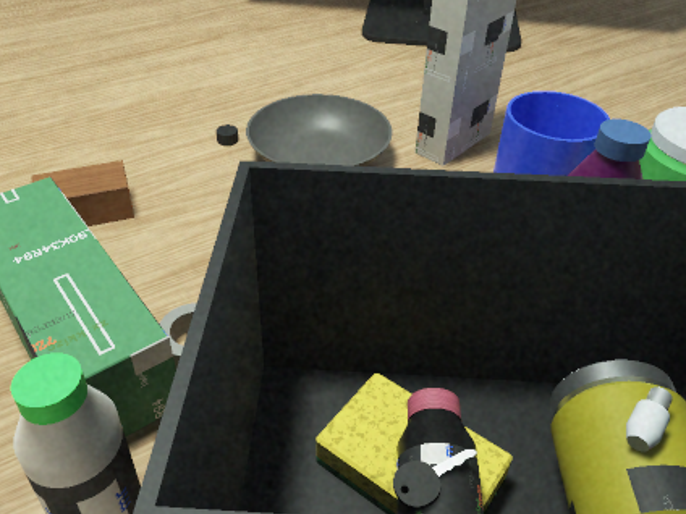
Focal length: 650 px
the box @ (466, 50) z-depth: 0.580 m
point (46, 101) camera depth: 0.733 m
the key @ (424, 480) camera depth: 0.320 m
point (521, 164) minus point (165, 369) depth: 0.164 m
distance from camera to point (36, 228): 0.459 m
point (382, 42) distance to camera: 0.878 m
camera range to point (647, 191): 0.345 m
